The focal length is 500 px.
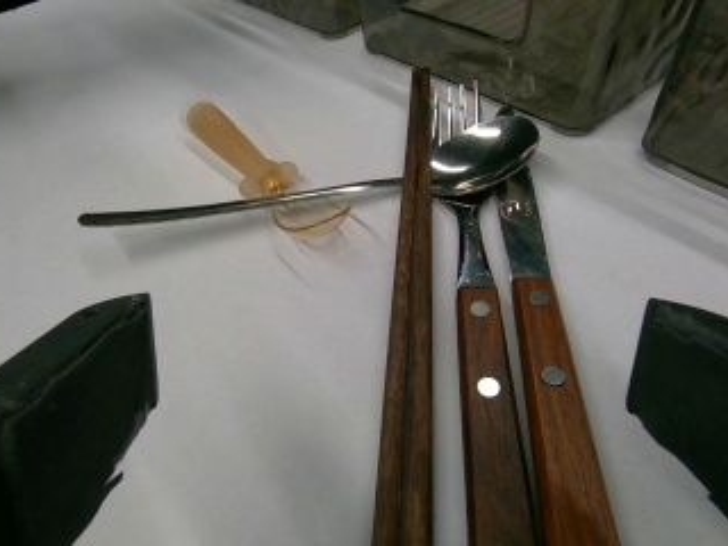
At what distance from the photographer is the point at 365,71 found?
279 millimetres

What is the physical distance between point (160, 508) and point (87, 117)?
24.8cm

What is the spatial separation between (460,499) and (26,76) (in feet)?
1.293

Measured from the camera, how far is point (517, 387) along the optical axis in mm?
144

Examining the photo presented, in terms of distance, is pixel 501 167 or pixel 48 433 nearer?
pixel 48 433

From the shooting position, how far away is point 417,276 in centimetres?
16.7

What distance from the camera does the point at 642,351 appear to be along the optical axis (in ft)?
0.265

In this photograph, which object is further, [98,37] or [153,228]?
[98,37]

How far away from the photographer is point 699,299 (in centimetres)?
15.7

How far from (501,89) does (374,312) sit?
0.431 feet

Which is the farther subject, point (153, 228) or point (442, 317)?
point (153, 228)

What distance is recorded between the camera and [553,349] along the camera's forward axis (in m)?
0.141

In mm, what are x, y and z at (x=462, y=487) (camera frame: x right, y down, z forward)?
(25, 55, 127)

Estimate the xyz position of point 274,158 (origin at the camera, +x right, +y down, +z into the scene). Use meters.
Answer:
(-0.043, -0.055, 0.234)

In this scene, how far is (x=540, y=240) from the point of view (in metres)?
0.174

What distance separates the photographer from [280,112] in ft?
0.856

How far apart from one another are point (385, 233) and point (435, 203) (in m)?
0.025
